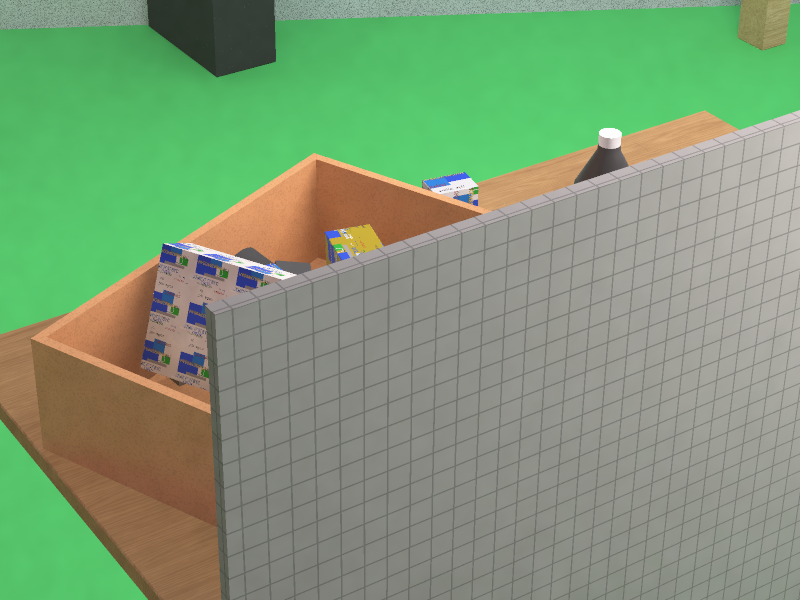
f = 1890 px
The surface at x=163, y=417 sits 2.27 metres from the camera.
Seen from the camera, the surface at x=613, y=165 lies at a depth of 2.52 metres.
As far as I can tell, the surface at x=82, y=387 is 2.33 metres from the camera.
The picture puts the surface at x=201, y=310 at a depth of 2.45 metres.
